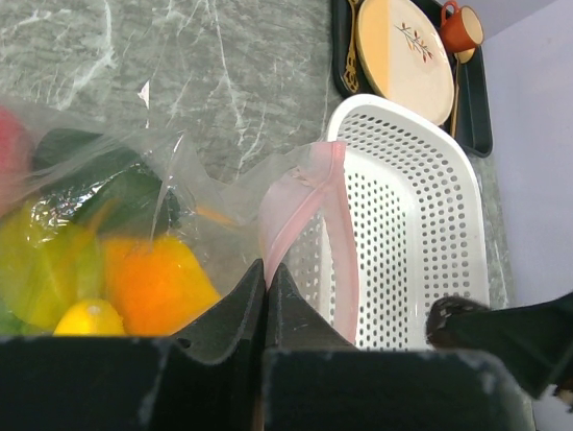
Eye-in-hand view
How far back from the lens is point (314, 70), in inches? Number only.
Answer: 19.1
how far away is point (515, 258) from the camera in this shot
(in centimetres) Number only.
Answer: 71.2
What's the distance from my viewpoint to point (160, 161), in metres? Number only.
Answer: 0.348
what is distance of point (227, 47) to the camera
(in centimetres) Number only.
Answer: 41.8
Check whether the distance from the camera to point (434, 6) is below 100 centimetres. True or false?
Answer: True
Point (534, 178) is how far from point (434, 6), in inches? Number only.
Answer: 13.1
